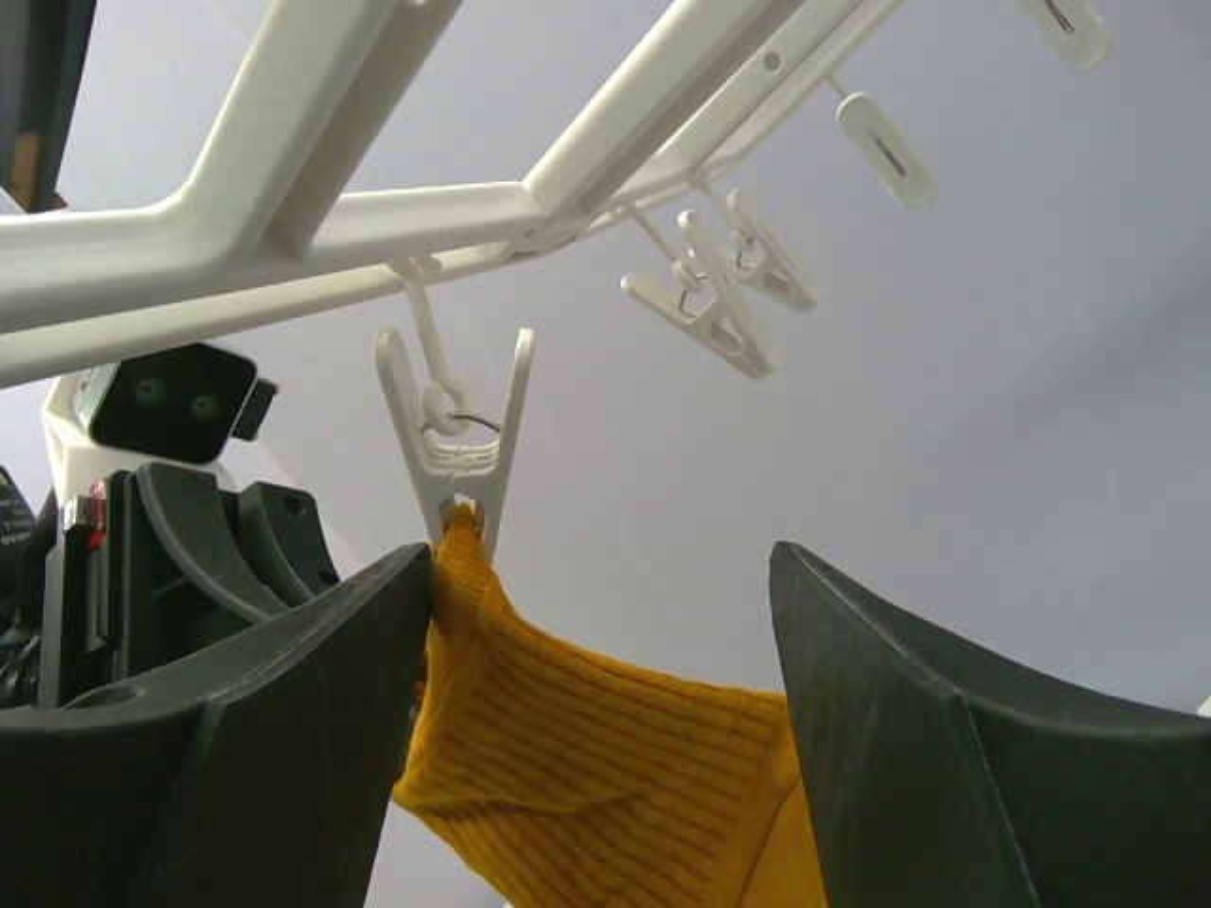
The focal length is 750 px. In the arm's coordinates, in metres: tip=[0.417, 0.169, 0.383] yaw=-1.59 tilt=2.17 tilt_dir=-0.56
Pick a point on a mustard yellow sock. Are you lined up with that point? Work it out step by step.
Mustard yellow sock: pixel (591, 780)
Where the gripper would land if it went straight down: (692, 677)
Offset right in the image ≈ -0.029 m
Offset up in the image ≈ -0.005 m
Image right, in the arm's axes = (cos(yaw), sin(yaw)) = (cos(-1.59), sin(-1.59)) = (-0.019, -1.000)
Image up, in the arm's axes = (-sin(yaw), cos(yaw)) = (1.000, -0.019)
Move = offset right × image right + offset up × image up = -0.029 × (-0.019, -1.000) + (-0.005) × (1.000, -0.019) = (-0.004, 0.029) m
New position = tip + move = (0.417, 0.169) + (-0.004, 0.029) = (0.413, 0.198) m
Distance to move = √((-0.004)² + 0.029²) = 0.029 m
Lined up (within 0.02 m)? 0.029 ≥ 0.02, so no
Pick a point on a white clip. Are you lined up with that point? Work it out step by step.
White clip: pixel (447, 473)
Where the gripper would land if it went straight down: (692, 677)
Offset right in the image ≈ -0.014 m
Offset up in the image ≈ -0.001 m
Image right, in the arm's axes = (cos(yaw), sin(yaw)) = (cos(-1.59), sin(-1.59)) = (-0.019, -1.000)
Image up, in the arm's axes = (-sin(yaw), cos(yaw)) = (1.000, -0.019)
Move = offset right × image right + offset up × image up = -0.014 × (-0.019, -1.000) + (-0.001) × (1.000, -0.019) = (-0.001, 0.014) m
New position = tip + move = (0.417, 0.169) + (-0.001, 0.014) = (0.416, 0.183) m
Distance to move = √((-0.001)² + 0.014²) = 0.014 m
Lined up (within 0.02 m)? 0.014 < 0.02, so yes
